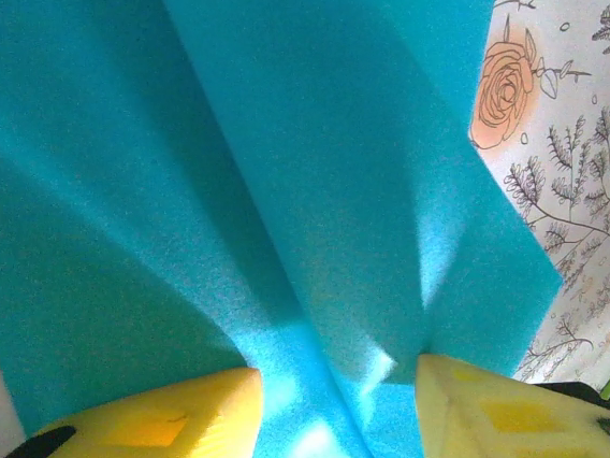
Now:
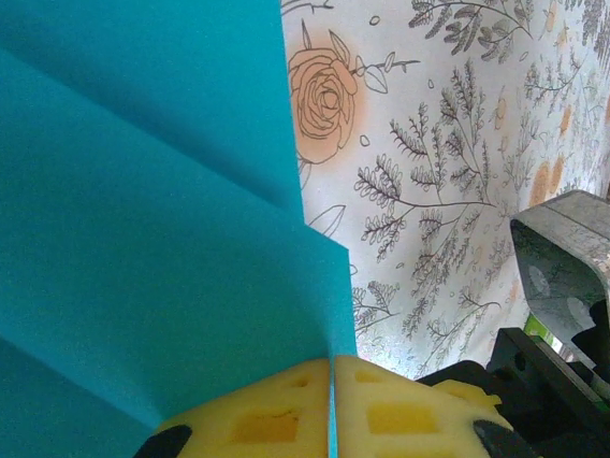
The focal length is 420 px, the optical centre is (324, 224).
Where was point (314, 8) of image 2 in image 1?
[520, 5]
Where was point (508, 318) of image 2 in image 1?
[596, 364]
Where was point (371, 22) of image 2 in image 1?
[561, 27]
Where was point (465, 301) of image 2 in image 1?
[563, 328]
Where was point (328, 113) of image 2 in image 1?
[503, 104]
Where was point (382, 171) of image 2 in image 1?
[530, 172]
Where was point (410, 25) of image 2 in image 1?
[593, 37]
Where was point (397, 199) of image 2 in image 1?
[535, 203]
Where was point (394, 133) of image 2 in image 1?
[550, 139]
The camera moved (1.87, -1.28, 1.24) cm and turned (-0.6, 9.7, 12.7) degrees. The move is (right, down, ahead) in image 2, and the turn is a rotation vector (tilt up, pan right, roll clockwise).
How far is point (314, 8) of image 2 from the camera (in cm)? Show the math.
In image 1: (520, 5)
Lens distortion: small
Without the rotation = (520, 5) rotated by (0.6, -9.7, -12.7) degrees = (391, -18)
Parallax in x = 391 - 314 = 77 px
Pixels from centre = 391 - 324 = 67 px
Depth = (focal length · move right - pixels from centre · move ahead) / parallax = (420 · 1.87 - 67 · 1.24) / 77 = (785.4 - 83.08) / 77 = 702.32 / 77 = 9.1 cm
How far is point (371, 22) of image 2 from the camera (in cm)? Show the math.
In image 1: (561, 27)
Lens distortion: small
Without the rotation = (561, 27) rotated by (0.6, -9.7, -12.7) degrees = (431, -2)
Parallax in x = 431 - 371 = 60 px
Pixels from centre = 431 - 324 = 107 px
Depth = (focal length · move right - pixels from centre · move ahead) / parallax = (420 · 1.87 - 107 · 1.24) / 60 = (785.4 - 132.68) / 60 = 652.72 / 60 = 10.9 cm
